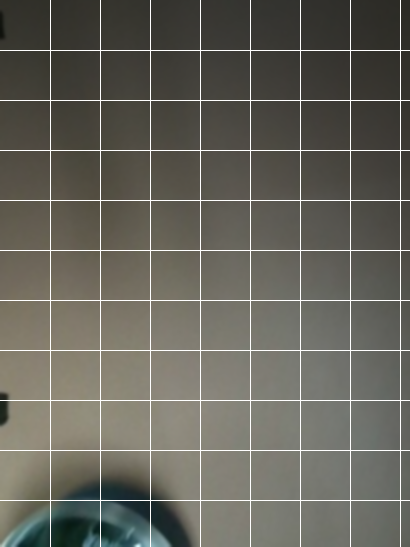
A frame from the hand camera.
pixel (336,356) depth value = 54.4 cm
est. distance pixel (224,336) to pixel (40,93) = 30.3 cm
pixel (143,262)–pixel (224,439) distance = 18.2 cm
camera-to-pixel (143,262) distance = 57.2 cm
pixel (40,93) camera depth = 58.9 cm
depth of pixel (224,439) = 55.6 cm
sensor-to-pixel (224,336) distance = 55.9 cm
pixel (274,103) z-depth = 55.7 cm
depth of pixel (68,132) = 58.5 cm
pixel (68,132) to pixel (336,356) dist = 33.7 cm
